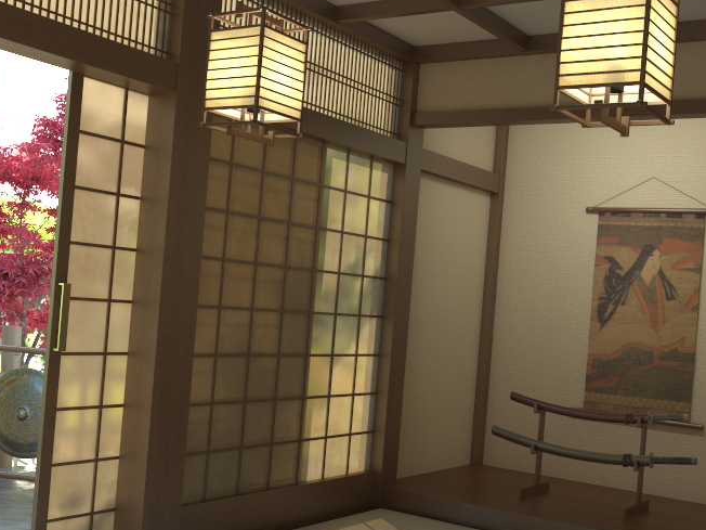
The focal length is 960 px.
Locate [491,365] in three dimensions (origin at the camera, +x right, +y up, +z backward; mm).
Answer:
(1067, -778, -7363)

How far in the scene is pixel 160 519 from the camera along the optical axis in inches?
181

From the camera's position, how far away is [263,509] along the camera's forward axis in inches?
208

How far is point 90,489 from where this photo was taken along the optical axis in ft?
14.8

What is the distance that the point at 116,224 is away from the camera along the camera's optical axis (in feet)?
15.0

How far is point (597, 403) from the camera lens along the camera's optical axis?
269 inches

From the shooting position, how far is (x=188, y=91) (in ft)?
15.2

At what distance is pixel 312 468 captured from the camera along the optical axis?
18.8 feet

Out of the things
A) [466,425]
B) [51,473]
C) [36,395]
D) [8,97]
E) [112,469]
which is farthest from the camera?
[8,97]

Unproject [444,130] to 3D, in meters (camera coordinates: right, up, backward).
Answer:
(0.65, 0.94, -6.77)

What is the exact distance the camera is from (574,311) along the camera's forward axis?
23.0 ft

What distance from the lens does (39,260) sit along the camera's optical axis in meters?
8.19

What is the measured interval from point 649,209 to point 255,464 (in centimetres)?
333

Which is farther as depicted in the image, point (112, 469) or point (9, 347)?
point (9, 347)

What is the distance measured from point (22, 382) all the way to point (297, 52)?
4.09 m

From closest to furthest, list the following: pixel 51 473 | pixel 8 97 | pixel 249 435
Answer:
pixel 51 473
pixel 249 435
pixel 8 97

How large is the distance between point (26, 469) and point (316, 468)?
2544 mm

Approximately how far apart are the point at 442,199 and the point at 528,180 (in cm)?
89

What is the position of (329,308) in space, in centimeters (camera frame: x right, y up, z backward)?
(-14, -26, -579)

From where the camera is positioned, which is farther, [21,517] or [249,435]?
[21,517]

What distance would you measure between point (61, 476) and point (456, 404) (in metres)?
3.44

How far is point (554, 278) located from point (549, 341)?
0.48 meters

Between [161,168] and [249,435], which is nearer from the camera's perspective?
[161,168]
